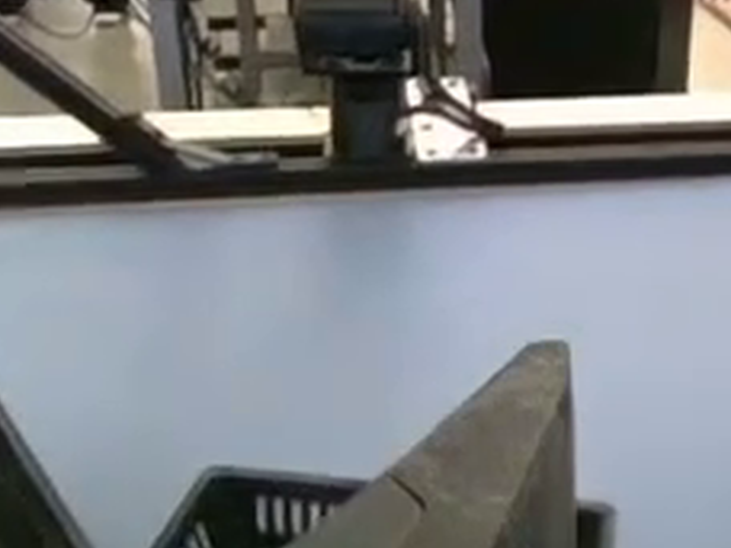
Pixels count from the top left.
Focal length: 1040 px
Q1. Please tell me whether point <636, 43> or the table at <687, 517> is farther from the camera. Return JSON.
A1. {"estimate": "point <636, 43>"}

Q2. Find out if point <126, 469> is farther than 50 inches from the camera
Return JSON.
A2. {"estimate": false}

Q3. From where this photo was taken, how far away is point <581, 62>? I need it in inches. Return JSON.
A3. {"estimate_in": 105.5}

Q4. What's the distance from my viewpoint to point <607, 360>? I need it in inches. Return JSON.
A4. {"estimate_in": 21.7}

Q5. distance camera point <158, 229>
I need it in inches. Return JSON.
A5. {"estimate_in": 28.9}

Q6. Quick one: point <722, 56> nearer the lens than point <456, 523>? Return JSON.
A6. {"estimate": false}

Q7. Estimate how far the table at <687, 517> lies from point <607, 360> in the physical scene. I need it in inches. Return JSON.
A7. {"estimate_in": 5.0}

